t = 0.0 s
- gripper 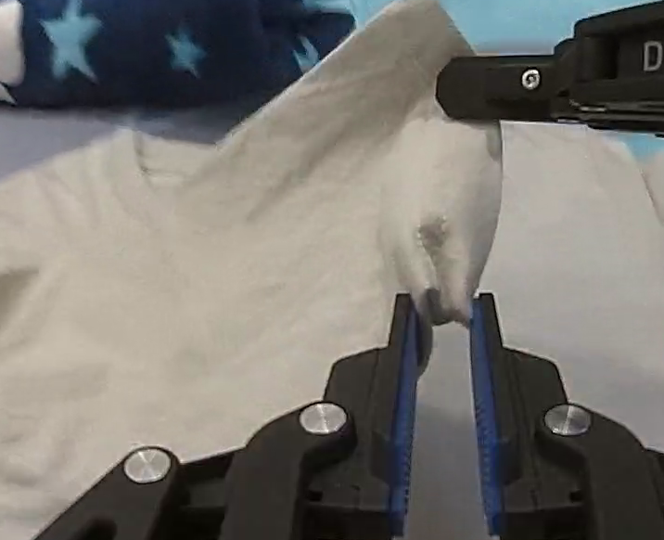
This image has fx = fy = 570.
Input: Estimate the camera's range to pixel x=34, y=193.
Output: 28.5 cm
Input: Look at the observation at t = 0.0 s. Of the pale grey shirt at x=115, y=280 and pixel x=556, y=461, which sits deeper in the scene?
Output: The pale grey shirt at x=115, y=280
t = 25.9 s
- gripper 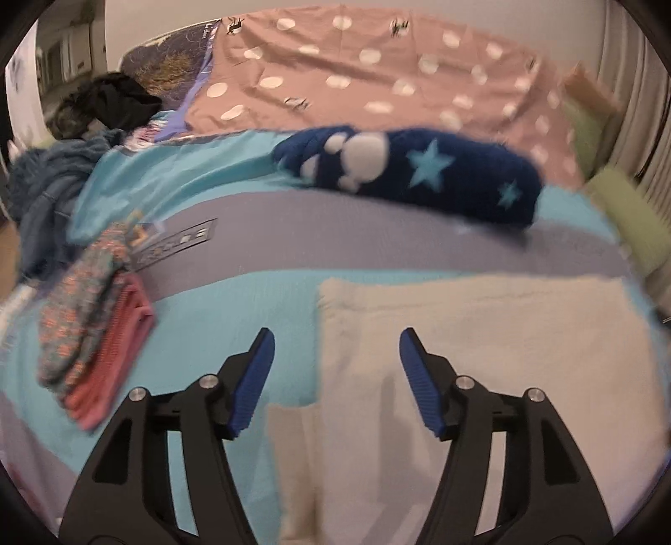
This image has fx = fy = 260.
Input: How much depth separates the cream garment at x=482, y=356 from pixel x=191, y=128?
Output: 40.2 cm
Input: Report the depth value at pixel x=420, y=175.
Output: 26.4 cm
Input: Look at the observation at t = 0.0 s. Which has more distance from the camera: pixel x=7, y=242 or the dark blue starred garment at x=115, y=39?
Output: The dark blue starred garment at x=115, y=39
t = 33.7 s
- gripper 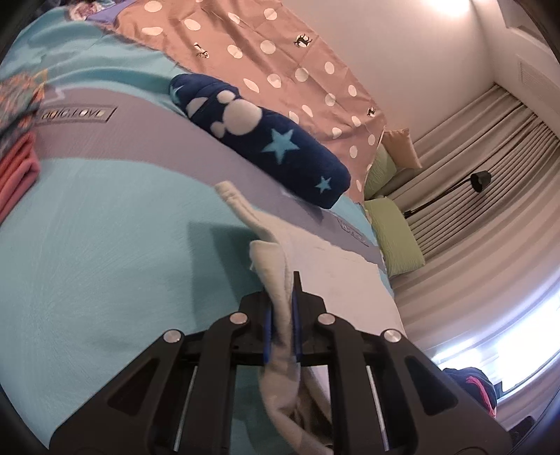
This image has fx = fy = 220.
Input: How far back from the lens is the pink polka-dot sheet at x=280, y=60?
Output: 71.5 cm
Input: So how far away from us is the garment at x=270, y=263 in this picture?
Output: 11.5 cm
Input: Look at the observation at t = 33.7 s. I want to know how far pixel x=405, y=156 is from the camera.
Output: 130.5 cm
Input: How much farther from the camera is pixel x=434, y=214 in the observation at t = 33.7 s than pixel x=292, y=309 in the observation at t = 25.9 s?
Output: 104.7 cm
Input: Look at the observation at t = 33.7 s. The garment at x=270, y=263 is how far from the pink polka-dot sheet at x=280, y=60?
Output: 92.3 cm
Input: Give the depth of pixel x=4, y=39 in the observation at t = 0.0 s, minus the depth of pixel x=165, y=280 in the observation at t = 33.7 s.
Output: 21.7 cm
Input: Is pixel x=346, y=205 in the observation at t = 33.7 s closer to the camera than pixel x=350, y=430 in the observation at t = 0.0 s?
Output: No
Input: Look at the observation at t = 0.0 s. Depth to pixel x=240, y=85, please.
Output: 32.6 cm
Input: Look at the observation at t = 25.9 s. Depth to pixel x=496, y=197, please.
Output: 22.9 cm
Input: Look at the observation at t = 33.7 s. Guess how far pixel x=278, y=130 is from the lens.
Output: 31.8 cm
